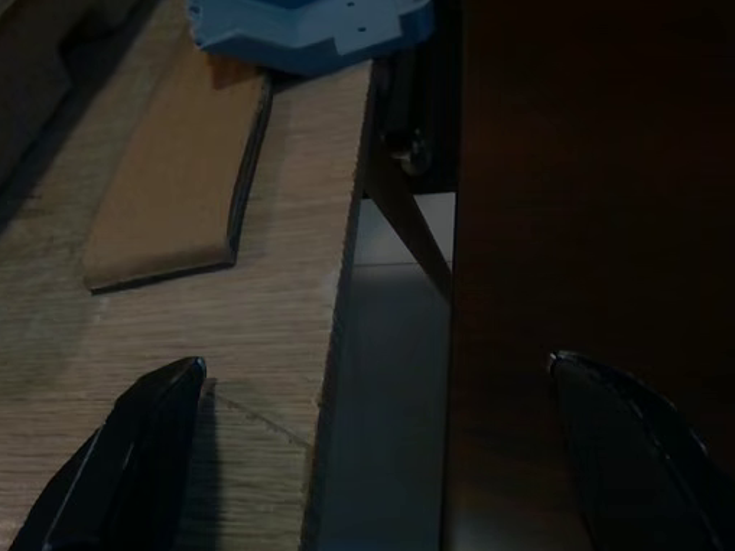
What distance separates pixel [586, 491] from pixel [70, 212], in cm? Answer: Roughly 15.0 cm.
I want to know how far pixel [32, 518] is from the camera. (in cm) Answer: Roughly 6.1 cm.
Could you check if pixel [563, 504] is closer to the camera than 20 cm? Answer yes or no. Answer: Yes.
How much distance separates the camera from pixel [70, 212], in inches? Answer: Roughly 6.4 in.
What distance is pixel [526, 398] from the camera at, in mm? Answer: Roughly 112 mm.
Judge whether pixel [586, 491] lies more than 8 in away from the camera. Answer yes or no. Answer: No.
